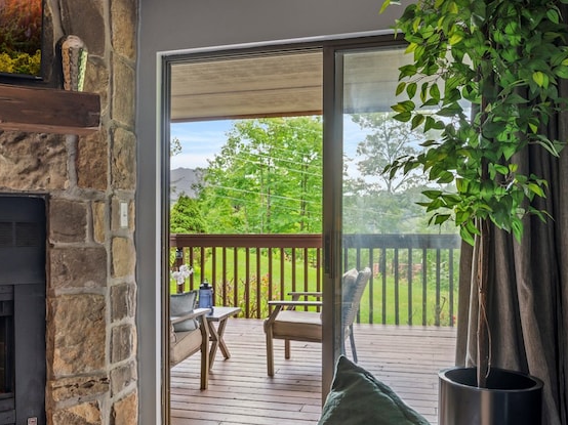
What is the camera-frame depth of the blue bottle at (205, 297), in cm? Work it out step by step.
Opposite edges: (205, 280), (211, 314)
Real size across the view: about 28.2 cm
Size in the image = sqrt((211 - 205)^2 + (314 - 280)^2) = 35 px
Focal length: about 550 px
Distance from the camera = focal length * real size / size in the image = 550 * 28.2 / 35 = 443.1 cm
